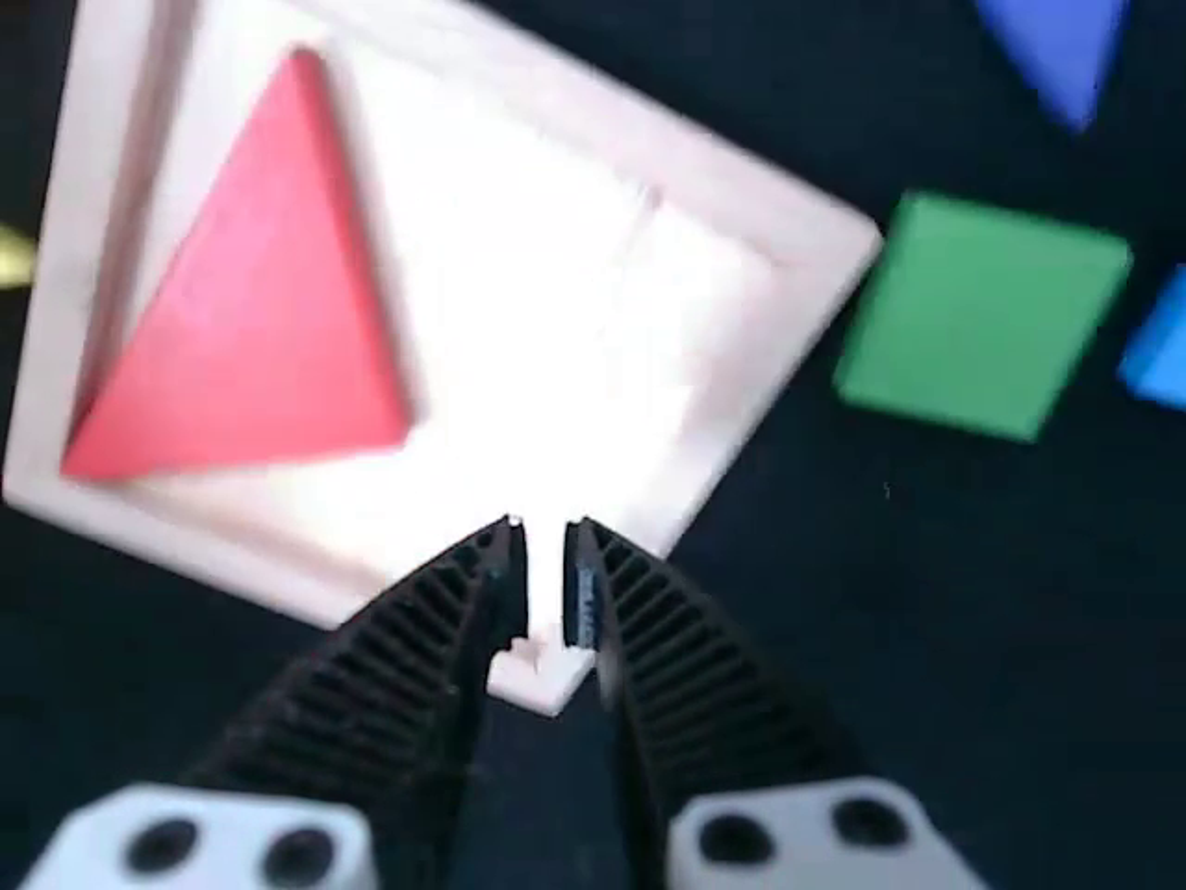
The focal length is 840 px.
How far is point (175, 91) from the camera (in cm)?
13.7
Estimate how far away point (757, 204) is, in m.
0.140
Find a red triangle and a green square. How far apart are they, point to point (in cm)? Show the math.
Red triangle: at (260, 316), depth ≈ 15.1 cm
Green square: at (981, 316), depth ≈ 14.1 cm
Offset across the image ≈ 12.4 cm
Depth offset = 15.1 − 14.1 = 1.0 cm
Total distance = √(offset across the image² + depth offset²) = √(12.4² + 1.0²) = 12.4 cm
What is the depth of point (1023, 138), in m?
0.136
